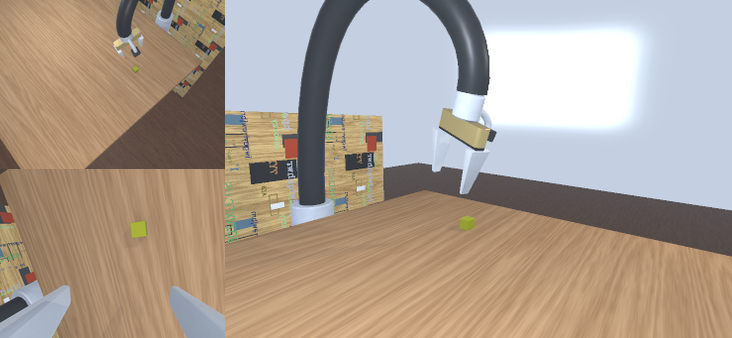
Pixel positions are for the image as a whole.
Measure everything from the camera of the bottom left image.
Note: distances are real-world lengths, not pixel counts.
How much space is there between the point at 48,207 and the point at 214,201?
29.4 cm

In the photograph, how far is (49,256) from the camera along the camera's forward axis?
0.280 m

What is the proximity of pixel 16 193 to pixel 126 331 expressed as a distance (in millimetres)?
396

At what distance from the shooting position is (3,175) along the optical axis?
0.877ft

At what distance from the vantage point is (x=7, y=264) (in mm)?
450

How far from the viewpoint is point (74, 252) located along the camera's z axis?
9.82 inches

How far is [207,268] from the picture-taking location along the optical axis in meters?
0.160

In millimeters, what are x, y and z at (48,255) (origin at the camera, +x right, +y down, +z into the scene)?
(-150, 2, 281)

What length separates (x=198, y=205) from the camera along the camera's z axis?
0.475 feet

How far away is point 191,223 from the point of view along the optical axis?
6.04 inches

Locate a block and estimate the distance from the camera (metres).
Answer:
[139, 229], 0.163 metres

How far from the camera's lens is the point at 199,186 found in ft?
0.457

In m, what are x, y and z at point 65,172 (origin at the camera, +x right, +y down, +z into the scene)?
(-0.084, -0.148, 0.209)
